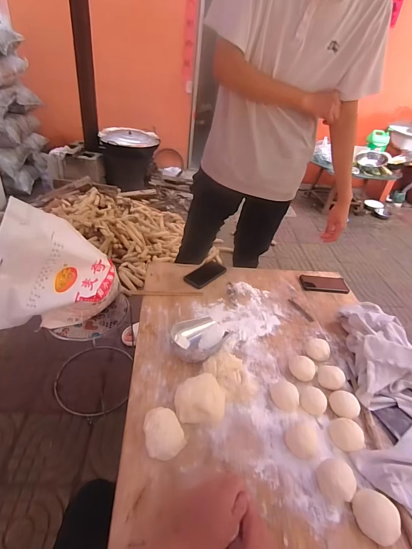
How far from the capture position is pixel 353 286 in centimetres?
214.4

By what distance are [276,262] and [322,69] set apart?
157.6 centimetres

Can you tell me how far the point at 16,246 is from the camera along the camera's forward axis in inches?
32.85

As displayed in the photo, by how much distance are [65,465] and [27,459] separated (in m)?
0.14

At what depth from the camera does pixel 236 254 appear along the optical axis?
4.608 feet

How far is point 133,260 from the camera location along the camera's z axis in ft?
6.75

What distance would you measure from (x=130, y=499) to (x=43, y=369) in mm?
1018

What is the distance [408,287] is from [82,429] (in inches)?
93.18

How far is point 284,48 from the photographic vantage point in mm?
888

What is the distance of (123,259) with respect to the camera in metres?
2.09

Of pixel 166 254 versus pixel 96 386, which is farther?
pixel 166 254

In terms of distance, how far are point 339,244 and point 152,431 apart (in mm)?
2449

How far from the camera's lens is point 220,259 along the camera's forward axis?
7.296ft

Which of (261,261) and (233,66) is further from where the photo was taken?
(261,261)

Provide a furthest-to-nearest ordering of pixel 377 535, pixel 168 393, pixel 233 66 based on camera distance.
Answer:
pixel 233 66, pixel 168 393, pixel 377 535

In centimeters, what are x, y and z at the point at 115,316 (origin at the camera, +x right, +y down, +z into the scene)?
(-32.8, 15.2, 111.9)

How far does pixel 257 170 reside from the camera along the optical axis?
3.498 ft

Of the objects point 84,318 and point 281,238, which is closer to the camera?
point 84,318

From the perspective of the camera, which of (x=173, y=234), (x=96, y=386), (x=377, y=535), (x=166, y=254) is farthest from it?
(x=173, y=234)

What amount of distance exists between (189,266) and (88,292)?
0.36 meters

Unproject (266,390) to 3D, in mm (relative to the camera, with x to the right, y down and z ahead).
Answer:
(149, 286, 757)

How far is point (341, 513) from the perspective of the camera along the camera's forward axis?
22.06 inches

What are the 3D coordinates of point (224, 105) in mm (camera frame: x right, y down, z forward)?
(63, -564, 1029)
